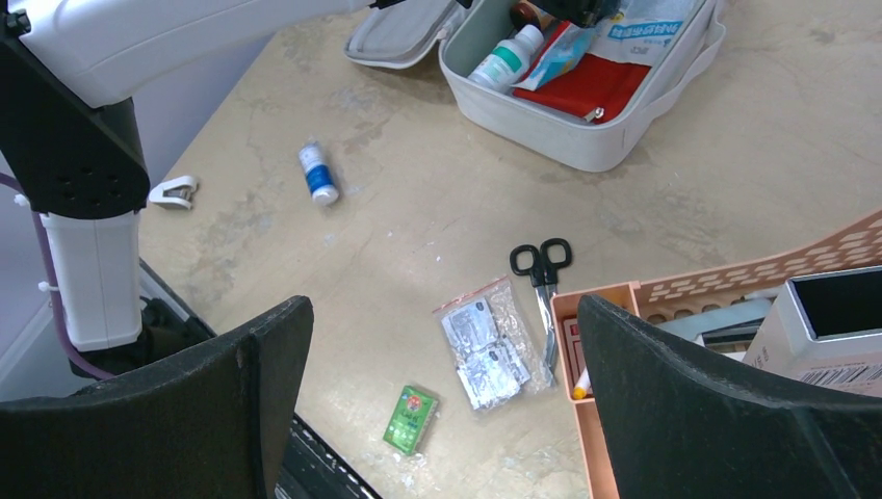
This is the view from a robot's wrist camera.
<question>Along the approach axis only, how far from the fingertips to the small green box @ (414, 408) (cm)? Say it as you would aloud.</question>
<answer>Eight centimetres.</answer>
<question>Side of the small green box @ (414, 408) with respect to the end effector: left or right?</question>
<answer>Left.</answer>
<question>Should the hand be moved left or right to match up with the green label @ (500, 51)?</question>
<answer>Right.</answer>
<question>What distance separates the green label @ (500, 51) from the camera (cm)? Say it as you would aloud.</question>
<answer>Fifty-one centimetres.</answer>
